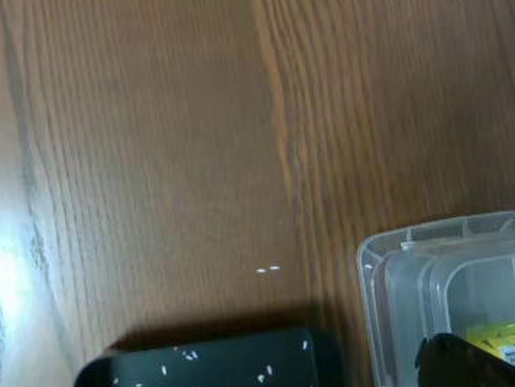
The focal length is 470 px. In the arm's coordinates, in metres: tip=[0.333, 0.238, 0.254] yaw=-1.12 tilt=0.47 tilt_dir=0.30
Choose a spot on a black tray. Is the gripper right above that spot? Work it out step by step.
Black tray: at (216, 368)
Going straight down, the gripper lands at: (165, 243)
Gap right in the image ≈ 0.039 m
Gap up in the image ≈ -0.097 m
Image right, in the arm's axes = (cos(yaw), sin(yaw)) = (cos(-1.12), sin(-1.12)) = (0.436, -0.900)
Image up, in the arm's axes = (-sin(yaw), cos(yaw)) = (0.900, 0.436)
Move = gap right × image right + gap up × image up = 0.039 × (0.436, -0.900) + (-0.097) × (0.900, 0.436) = (-0.070, -0.077) m
New position = tip + move = (0.333, 0.238) + (-0.070, -0.077) = (0.263, 0.161) m
Distance to move = √((-0.070)² + (-0.077)²) = 0.104 m
Lined up (within 0.02 m)? 0.104 ≥ 0.02, so no
